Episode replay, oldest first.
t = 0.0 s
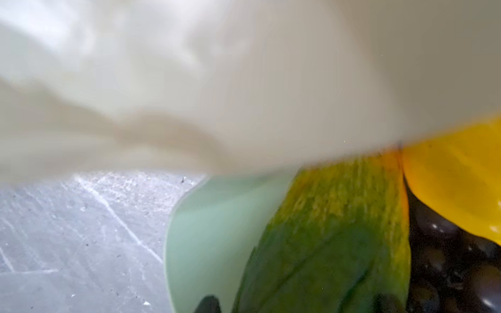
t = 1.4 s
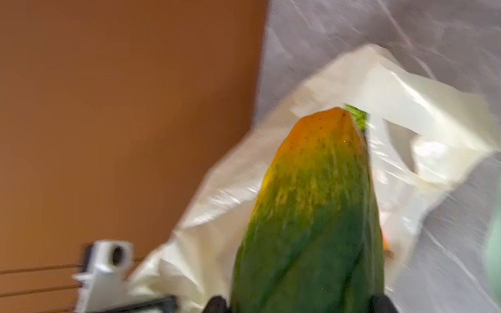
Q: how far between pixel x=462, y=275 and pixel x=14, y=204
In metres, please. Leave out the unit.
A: 0.680
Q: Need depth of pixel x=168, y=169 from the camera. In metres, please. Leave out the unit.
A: 0.781
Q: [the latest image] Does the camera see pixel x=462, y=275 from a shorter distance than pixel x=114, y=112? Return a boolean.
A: True
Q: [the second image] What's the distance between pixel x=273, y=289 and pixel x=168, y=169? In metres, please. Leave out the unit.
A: 0.716
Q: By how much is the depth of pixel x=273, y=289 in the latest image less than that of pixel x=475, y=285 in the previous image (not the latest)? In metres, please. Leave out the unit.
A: 0.049
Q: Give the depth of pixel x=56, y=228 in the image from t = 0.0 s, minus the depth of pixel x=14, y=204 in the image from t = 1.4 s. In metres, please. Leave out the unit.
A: -0.479
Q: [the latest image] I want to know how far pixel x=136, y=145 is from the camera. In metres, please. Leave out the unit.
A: 0.745
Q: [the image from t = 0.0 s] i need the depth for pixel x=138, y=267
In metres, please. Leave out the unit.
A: 0.199
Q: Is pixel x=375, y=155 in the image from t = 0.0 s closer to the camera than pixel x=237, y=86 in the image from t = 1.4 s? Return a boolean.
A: True
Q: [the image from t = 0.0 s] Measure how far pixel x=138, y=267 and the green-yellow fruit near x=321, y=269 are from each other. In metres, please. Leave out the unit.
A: 0.137
